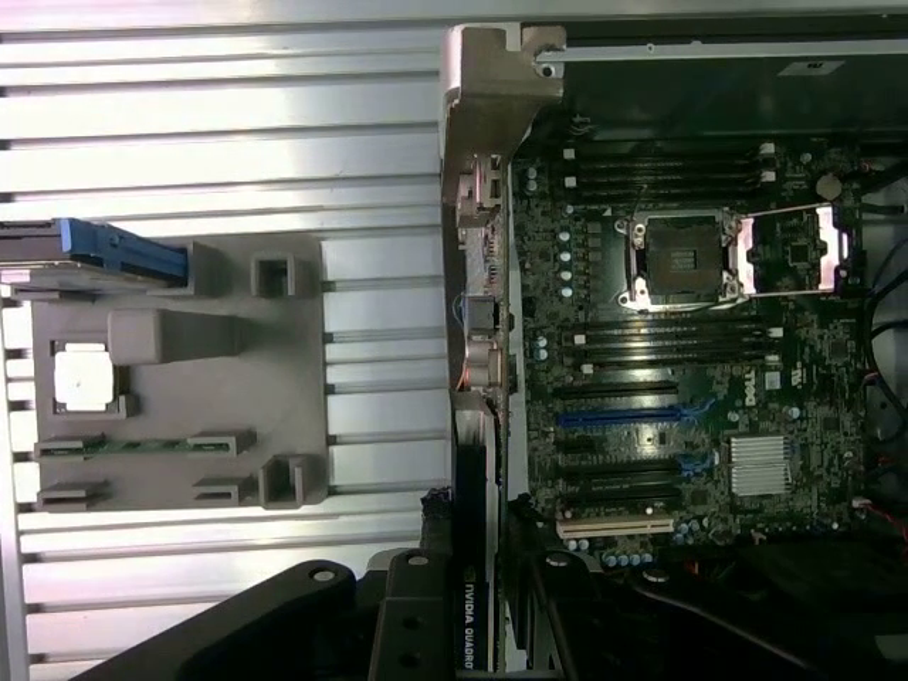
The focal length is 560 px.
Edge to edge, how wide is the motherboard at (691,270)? 263 millimetres
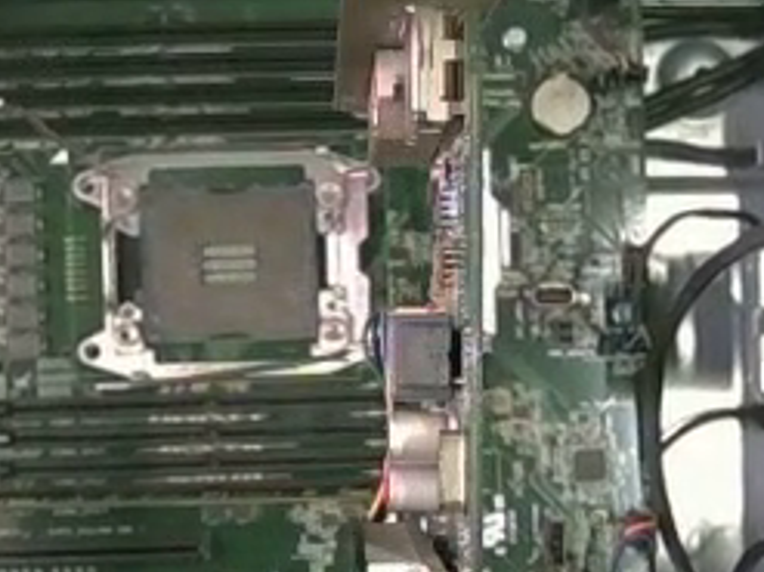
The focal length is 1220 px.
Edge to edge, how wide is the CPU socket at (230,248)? 86 millimetres
